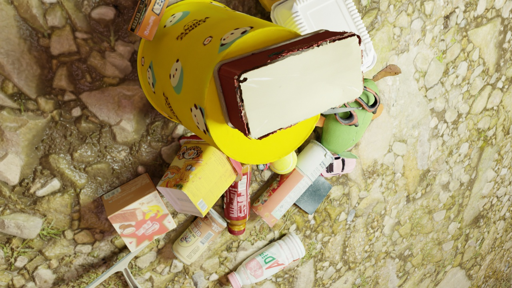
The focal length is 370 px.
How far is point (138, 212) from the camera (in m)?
0.643
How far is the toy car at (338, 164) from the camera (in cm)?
91.5
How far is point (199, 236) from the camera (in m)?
0.751
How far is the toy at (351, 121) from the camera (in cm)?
80.7
